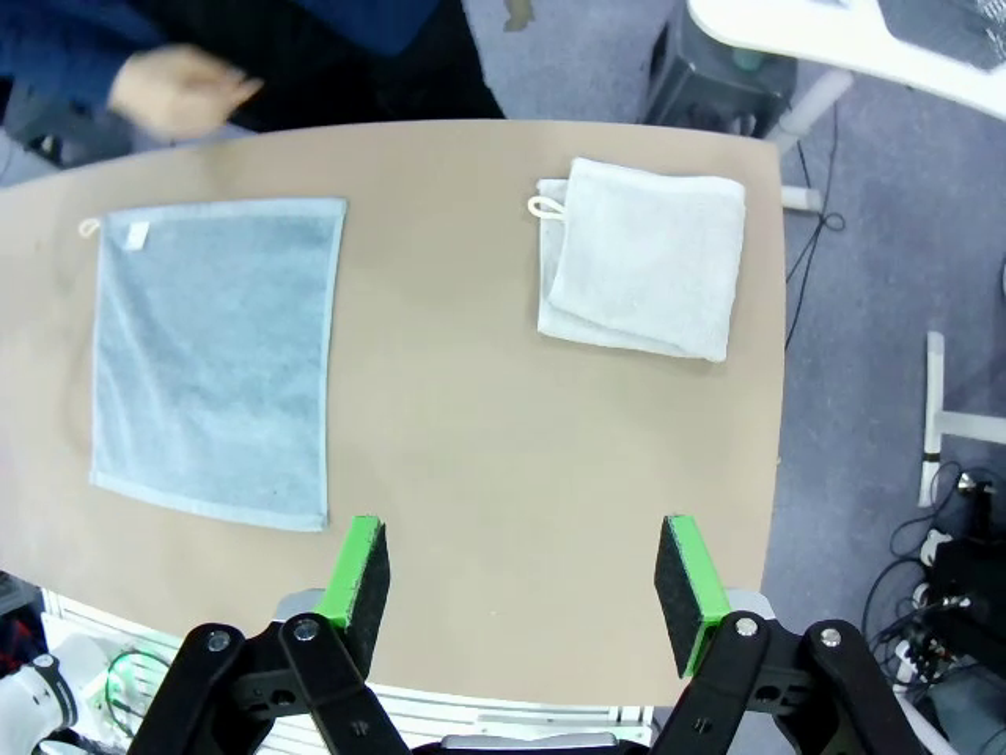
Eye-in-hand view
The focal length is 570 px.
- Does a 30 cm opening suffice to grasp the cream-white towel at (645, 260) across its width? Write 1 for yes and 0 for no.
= 1
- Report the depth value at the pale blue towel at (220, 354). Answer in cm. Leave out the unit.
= 56.3
